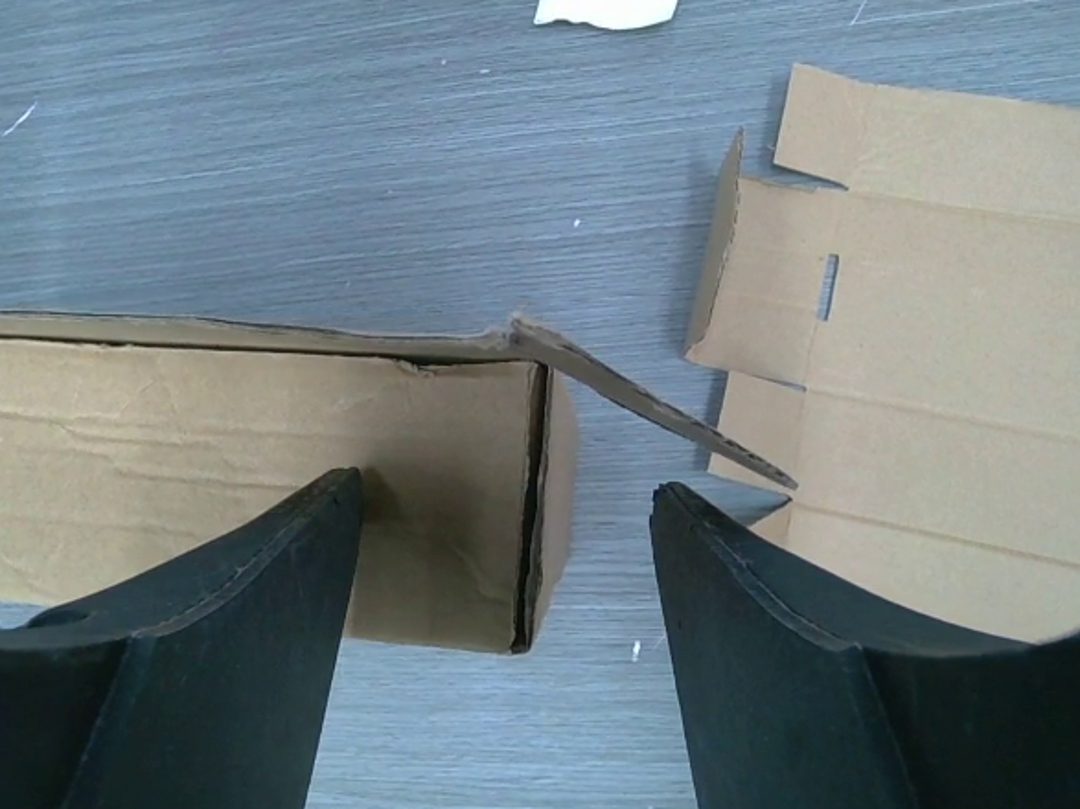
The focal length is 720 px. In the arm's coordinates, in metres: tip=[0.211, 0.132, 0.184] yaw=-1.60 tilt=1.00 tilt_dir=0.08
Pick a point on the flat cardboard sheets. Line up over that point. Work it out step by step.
Flat cardboard sheets: pixel (928, 410)
Where the gripper would land: (502, 496)
Error right in the picture ≈ 0.148 m
Error up in the picture ≈ 0.037 m
Picture right, in the arm's axes = (cos(yaw), sin(yaw)) = (cos(-1.60), sin(-1.60)) = (-0.029, -1.000)
Picture up, in the arm's axes = (-sin(yaw), cos(yaw)) = (1.000, -0.029)
Move = error right × picture right + error up × picture up = 0.148 × (-0.029, -1.000) + 0.037 × (1.000, -0.029) = (0.033, -0.149) m
Target = tip + move = (0.211, 0.132) + (0.033, -0.149) = (0.244, -0.017) m
Length of the move = √(0.033² + (-0.149)²) = 0.153 m
Lined up before moving (within 0.02 m)? 0.153 ≥ 0.02, so no
